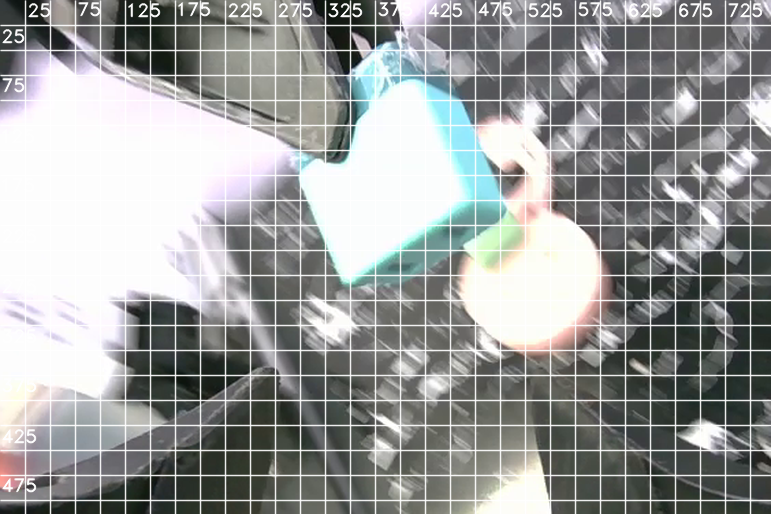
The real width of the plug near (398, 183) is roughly 4.6 cm.
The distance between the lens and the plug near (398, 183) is 12.1 cm.
